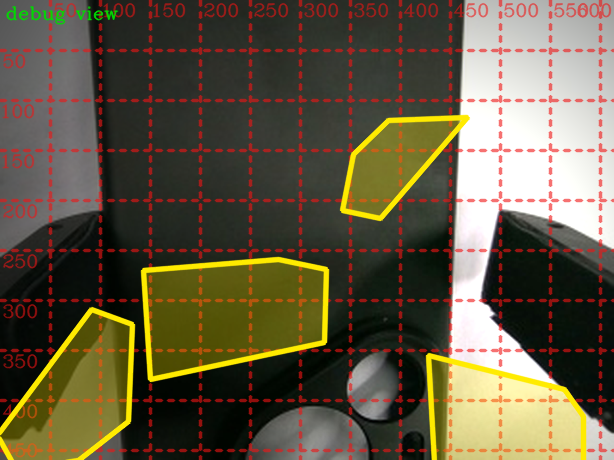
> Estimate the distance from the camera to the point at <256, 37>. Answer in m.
0.074
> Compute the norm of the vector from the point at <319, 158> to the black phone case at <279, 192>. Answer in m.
0.010
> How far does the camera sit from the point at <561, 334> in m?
0.071
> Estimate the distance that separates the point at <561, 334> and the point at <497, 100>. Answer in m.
0.059
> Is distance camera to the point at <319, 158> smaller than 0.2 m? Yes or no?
yes
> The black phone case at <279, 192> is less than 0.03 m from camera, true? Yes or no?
no
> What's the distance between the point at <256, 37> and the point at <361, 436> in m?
0.095
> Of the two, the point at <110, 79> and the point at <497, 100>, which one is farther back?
point at <497, 100>
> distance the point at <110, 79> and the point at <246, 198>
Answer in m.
0.032
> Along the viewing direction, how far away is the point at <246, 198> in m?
0.078
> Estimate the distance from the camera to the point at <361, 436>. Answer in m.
0.105
